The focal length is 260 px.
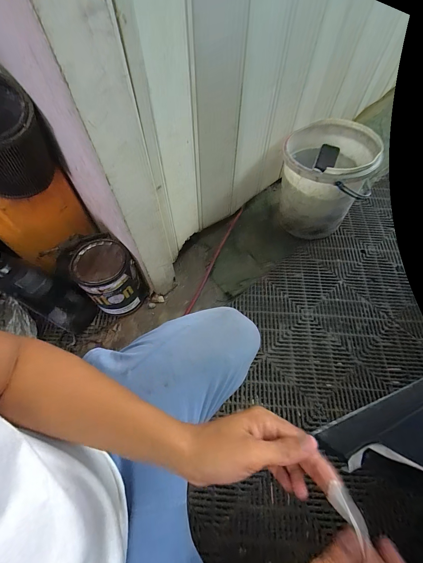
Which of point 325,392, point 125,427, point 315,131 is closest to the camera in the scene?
point 125,427

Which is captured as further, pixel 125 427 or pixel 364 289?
pixel 364 289

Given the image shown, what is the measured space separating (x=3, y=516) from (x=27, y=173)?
1.907ft

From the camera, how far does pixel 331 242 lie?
3.311ft

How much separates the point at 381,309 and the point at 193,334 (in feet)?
2.418

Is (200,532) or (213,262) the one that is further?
(213,262)

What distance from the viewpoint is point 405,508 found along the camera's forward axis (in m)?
0.532

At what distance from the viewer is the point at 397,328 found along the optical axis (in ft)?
2.734

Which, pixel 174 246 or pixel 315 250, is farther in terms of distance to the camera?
pixel 315 250

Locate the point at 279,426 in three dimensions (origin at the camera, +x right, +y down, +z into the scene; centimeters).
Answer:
(7.2, 15.4, 27.1)

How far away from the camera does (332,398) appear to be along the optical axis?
74.4 centimetres

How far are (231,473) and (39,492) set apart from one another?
7.44 inches

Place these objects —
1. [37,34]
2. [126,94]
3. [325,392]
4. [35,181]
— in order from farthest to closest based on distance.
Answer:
[325,392] → [35,181] → [126,94] → [37,34]

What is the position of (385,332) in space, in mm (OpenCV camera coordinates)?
(563, 166, 828)

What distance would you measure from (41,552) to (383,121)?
1.983 metres

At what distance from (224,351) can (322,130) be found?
33.69 inches

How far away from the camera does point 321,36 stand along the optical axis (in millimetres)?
690

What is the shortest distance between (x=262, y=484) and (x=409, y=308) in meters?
0.714

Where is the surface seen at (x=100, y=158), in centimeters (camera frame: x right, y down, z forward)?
(-18.5, -20.6, 43.0)

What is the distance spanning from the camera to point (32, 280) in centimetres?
61.1

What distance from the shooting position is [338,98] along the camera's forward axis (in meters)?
1.037

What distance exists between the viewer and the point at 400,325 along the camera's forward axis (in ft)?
2.747

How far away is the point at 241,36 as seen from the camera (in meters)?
0.542
